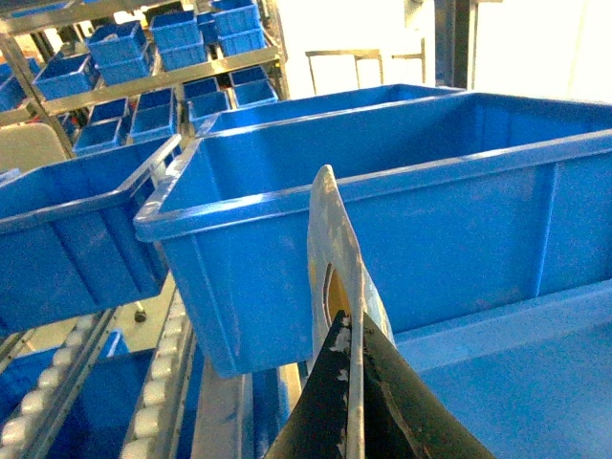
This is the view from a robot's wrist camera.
depth of the surface at 7,339
Report lengths in metres.
Answer: 0.571 m
Need to know the nearer one: the surface at 67,348 or the surface at 360,182.
Answer: the surface at 360,182
How far off is the surface at 589,245 from whoever took this picture? Report lengths in metres.
Answer: 0.363 m
How distant is the surface at 67,348 from the surface at 7,339? Report lengths in metres.
Answer: 0.153 m
Calculate the distance from the surface at 589,245 to the surface at 360,182. Report lengths in metres.
Answer: 0.244 m
Would you say the surface at 81,178 is behind the surface at 242,420, depth-wise, from the camera's view?
Answer: yep
Straight-line distance, the surface at 242,420 to the surface at 577,249? Report lengths in metres.
Answer: 0.341 m
